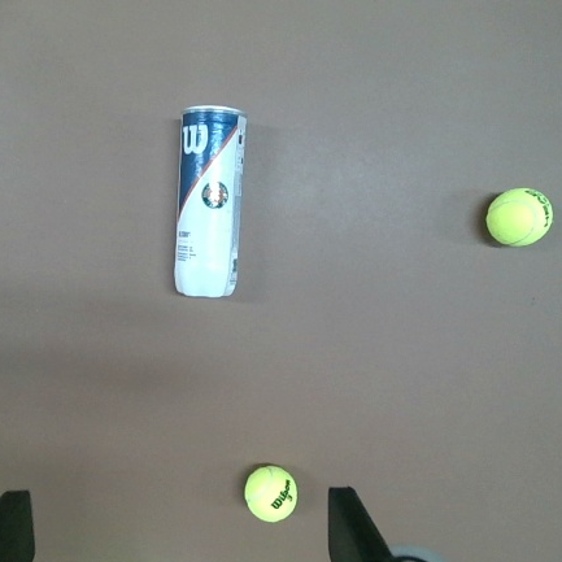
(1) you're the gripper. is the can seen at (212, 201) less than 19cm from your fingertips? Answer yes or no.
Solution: No
